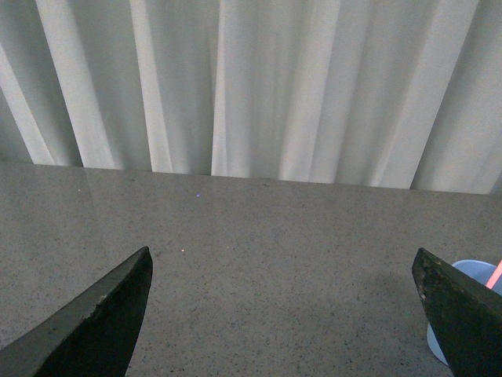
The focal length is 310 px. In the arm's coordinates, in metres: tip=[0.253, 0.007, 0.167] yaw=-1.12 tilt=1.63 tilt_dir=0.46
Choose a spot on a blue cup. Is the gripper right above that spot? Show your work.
Blue cup: pixel (480, 270)
Where the gripper would land: below the image
Offset right in the image ≈ 0.247 m
Offset up in the image ≈ 0.184 m
Image right, in the arm's axes = (cos(yaw), sin(yaw)) = (cos(-1.12), sin(-1.12)) = (0.436, -0.900)
Image up, in the arm's axes = (-sin(yaw), cos(yaw)) = (0.900, 0.436)
Move = offset right × image right + offset up × image up = 0.247 × (0.436, -0.900) + 0.184 × (0.900, 0.436) = (0.273, -0.142) m
Goal = tip + move = (0.253, 0.007) + (0.273, -0.142) = (0.526, -0.135) m
Distance to move = √(0.273² + (-0.142)²) = 0.308 m
Lined up (within 0.02 m)? 0.308 ≥ 0.02, so no
